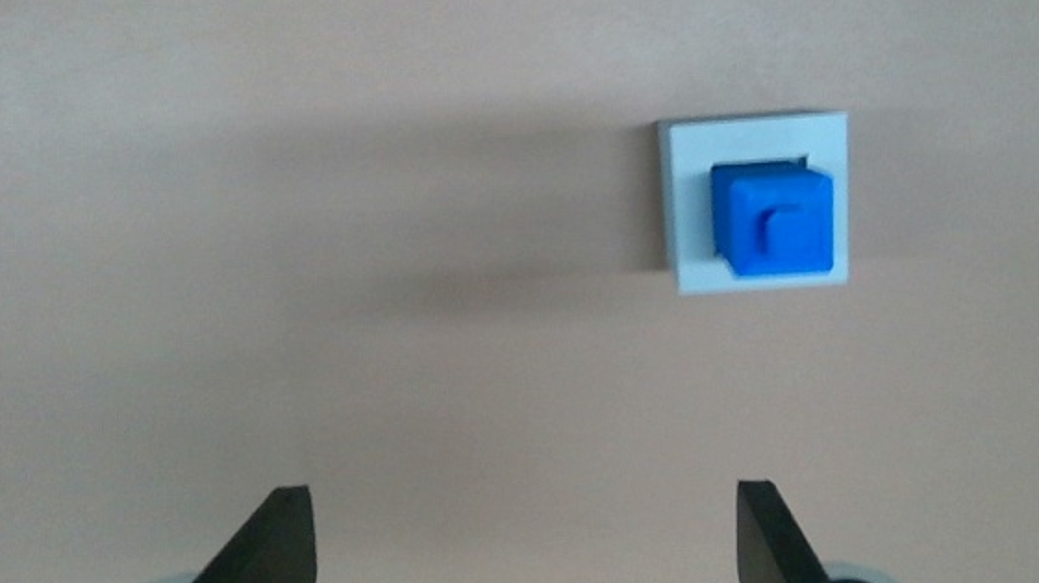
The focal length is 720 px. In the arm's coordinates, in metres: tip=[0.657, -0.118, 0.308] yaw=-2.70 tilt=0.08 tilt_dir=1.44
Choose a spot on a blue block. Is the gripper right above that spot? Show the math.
Blue block: pixel (773, 208)
Spot straight below the gripper: (585, 220)
Gap right in the picture ~ 0.091 m
Gap up in the picture ~ 0.028 m
Picture right, in the arm's axes = (cos(yaw), sin(yaw)) = (cos(-2.70), sin(-2.70)) = (-0.904, -0.427)
Picture up, in the arm's axes = (-sin(yaw), cos(yaw)) = (0.427, -0.904)
Move = gap right * picture right + gap up * picture up = 0.091 * (-0.904, -0.427) + 0.028 * (0.427, -0.904) = (-0.070, -0.064) m
Target = tip + move = (0.657, -0.118) + (-0.070, -0.064) = (0.587, -0.182) m
Distance to move = sqrt((-0.070)**2 + (-0.064)**2) = 0.095 m
Lined up (within 0.02 m)? 0.095 >= 0.02, so no
